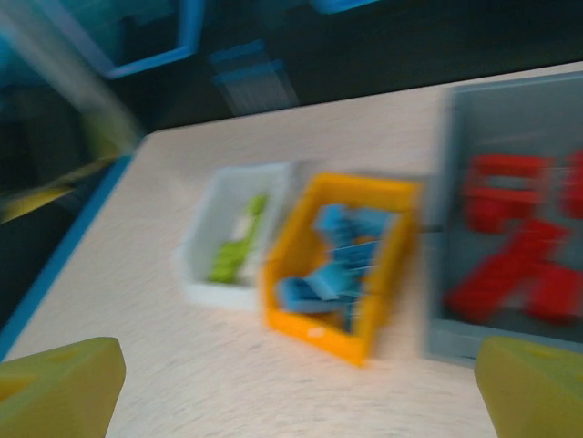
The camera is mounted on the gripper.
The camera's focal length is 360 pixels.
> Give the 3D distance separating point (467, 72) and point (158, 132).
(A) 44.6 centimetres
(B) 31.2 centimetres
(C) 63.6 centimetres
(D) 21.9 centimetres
C
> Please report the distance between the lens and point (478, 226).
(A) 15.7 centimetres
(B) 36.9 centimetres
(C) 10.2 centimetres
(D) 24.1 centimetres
B
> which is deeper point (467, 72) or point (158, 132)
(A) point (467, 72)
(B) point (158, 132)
B
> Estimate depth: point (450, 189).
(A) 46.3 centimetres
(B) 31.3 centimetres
B
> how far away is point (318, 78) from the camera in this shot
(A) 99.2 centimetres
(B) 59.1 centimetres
B
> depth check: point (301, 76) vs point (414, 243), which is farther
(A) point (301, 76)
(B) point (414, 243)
A
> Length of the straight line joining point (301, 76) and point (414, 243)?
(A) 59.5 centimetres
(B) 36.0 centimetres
B
